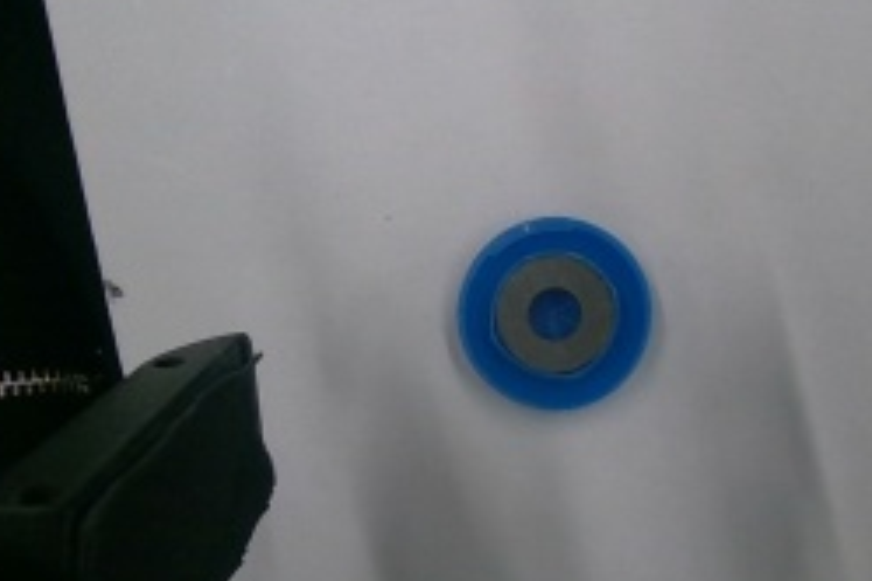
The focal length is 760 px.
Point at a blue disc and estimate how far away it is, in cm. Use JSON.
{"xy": [555, 292], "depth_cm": 11.7}
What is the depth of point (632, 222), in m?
0.12
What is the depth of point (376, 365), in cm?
12.4
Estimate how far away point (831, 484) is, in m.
0.12
